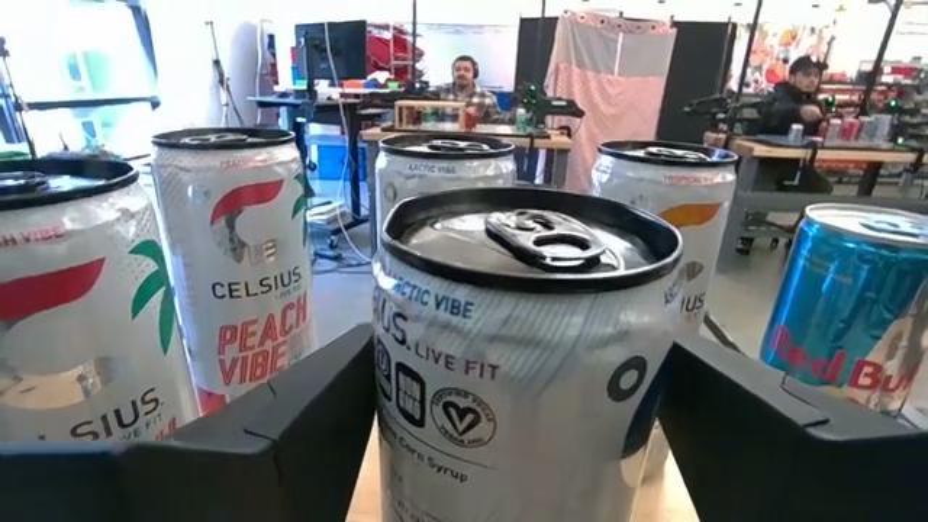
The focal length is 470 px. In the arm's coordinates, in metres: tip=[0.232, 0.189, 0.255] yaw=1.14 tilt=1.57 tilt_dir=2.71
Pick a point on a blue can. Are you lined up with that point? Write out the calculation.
Blue can: at (848, 318)
Where the gripper would land if lowered straight down: (510, 346)
Gap right in the picture: about 0.138 m
Gap up in the picture: about 0.064 m
Picture right, in the arm's axes = (cos(yaw), sin(yaw)) = (cos(1.14), sin(1.14)) = (0.418, 0.909)
Picture up, in the arm's axes = (-sin(yaw), cos(yaw)) = (-0.909, 0.418)
Move = gap right * picture right + gap up * picture up = 0.138 * (0.418, 0.909) + 0.064 * (-0.909, 0.418) = (0.000, 0.152) m
Target = tip + move = (0.232, 0.189) + (0.000, 0.152) = (0.232, 0.341) m
Distance to move = sqrt(0.000^2 + 0.152^2) = 0.152 m
Lined up (within 0.02 m)? 0.152 >= 0.02, so no
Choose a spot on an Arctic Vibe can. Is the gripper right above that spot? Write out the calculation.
Arctic Vibe can: at (527, 287)
Where the gripper would land if lowered straight down: (510, 346)
Gap right in the picture: about -0.004 m
Gap up in the picture: about -0.035 m (as if seen from straight overhead; perspective puts the point's pixel above the landing spot)
Picture right, in the arm's axes = (cos(yaw), sin(yaw)) = (cos(1.14), sin(1.14)) = (0.418, 0.909)
Picture up, in the arm's axes = (-sin(yaw), cos(yaw)) = (-0.909, 0.418)
Move = gap right * picture right + gap up * picture up = -0.004 * (0.418, 0.909) + (-0.035) * (-0.909, 0.418) = (0.030, -0.018) m
Target = tip + move = (0.232, 0.189) + (0.030, -0.018) = (0.262, 0.171) m
Distance to move = sqrt(0.030^2 + (-0.018)^2) = 0.035 m
Lined up (within 0.02 m)? 0.035 >= 0.02, so no
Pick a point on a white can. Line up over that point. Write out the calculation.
White can: at (229, 180)
Where the gripper would land if lowered straight down: (510, 346)
Gap right in the picture: about -0.100 m
Gap up in the picture: about 0.078 m
Picture right, in the arm's axes = (cos(yaw), sin(yaw)) = (cos(1.14), sin(1.14)) = (0.418, 0.909)
Picture up, in the arm's axes = (-sin(yaw), cos(yaw)) = (-0.909, 0.418)
Move = gap right * picture right + gap up * picture up = -0.100 * (0.418, 0.909) + 0.078 * (-0.909, 0.418) = (-0.113, -0.058) m
Target = tip + move = (0.232, 0.189) + (-0.113, -0.058) = (0.119, 0.131) m
Distance to move = sqrt((-0.113)^2 + (-0.058)^2) = 0.127 m
Lined up already (within 0.02 m)? 0.127 >= 0.02, so no
